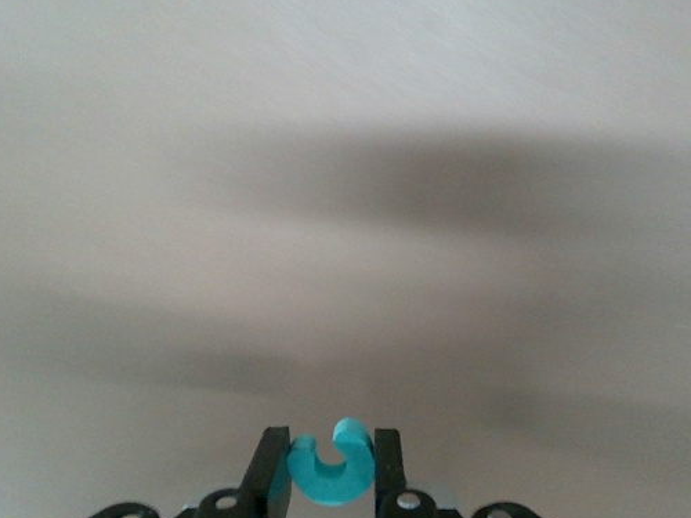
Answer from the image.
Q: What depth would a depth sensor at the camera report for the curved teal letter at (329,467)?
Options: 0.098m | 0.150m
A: 0.150m
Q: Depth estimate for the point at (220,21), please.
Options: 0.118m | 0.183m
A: 0.183m
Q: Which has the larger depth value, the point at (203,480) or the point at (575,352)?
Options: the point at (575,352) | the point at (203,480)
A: the point at (203,480)
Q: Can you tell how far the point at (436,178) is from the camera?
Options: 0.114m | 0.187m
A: 0.187m
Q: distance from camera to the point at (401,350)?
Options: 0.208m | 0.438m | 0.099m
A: 0.208m
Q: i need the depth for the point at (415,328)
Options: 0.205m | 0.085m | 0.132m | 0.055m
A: 0.205m
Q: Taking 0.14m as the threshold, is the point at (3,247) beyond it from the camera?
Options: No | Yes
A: Yes
